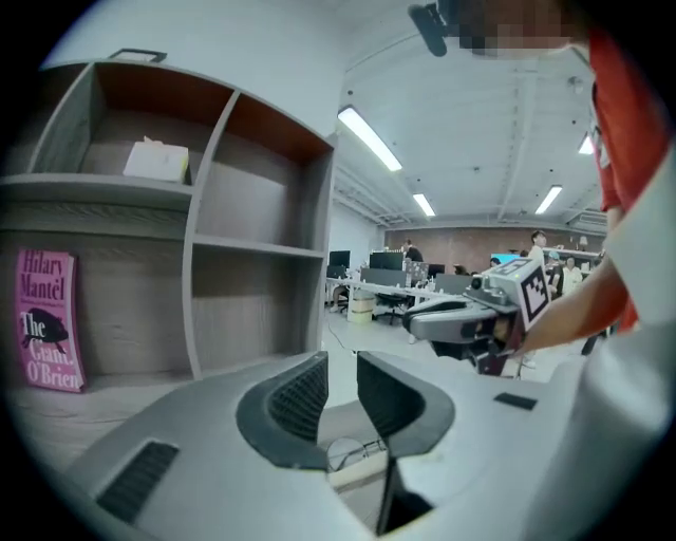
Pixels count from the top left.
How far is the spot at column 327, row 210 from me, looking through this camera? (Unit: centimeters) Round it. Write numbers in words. Thirty-five centimetres.
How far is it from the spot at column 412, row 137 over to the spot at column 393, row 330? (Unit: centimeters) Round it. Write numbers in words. Three hundred six centimetres.
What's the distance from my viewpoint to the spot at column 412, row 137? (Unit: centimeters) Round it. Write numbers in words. One hundred seventy-one centimetres.
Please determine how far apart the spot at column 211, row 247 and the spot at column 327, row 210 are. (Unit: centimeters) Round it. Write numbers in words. Twenty-five centimetres.
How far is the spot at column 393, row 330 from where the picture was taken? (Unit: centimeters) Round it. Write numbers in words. Two hundred sixty-three centimetres.
